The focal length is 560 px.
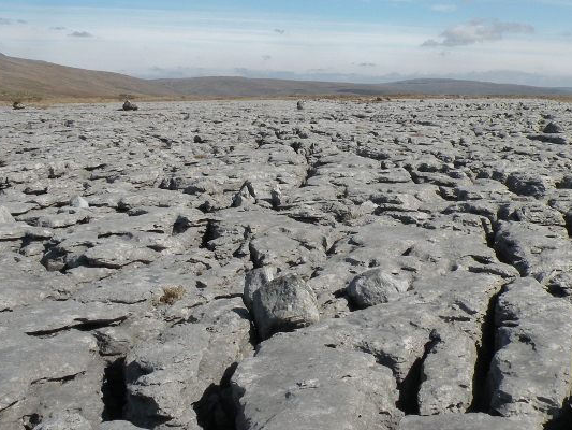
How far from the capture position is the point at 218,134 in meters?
26.0

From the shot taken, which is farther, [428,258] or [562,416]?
[428,258]

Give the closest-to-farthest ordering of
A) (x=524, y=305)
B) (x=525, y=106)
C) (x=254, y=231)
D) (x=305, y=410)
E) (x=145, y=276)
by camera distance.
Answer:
(x=305, y=410), (x=524, y=305), (x=145, y=276), (x=254, y=231), (x=525, y=106)

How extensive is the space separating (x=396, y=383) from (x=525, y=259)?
4365 millimetres

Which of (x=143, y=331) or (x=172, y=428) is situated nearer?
(x=172, y=428)

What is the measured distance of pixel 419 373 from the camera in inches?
265

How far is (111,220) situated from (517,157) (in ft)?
44.1

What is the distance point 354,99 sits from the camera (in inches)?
2689

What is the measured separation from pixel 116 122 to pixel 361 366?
30538 mm

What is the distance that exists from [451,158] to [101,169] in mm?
11480

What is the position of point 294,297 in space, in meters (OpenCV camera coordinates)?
(0.13, 1.11, 7.61)

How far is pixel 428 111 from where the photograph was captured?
4075cm

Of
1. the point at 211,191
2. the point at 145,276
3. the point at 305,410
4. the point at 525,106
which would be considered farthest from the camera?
the point at 525,106

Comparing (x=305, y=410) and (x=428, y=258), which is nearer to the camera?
(x=305, y=410)

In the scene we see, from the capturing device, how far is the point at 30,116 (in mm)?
38395

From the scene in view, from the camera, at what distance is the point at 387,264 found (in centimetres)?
948

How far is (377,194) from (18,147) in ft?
50.7

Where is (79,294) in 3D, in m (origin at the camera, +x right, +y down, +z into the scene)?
(-3.13, 1.21, 8.93)

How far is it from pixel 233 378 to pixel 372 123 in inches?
1064

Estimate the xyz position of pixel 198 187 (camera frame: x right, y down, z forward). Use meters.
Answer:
(-2.26, -0.71, 14.91)

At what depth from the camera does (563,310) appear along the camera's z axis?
7.54 m

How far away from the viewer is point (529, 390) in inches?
232

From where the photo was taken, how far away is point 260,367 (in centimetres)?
658
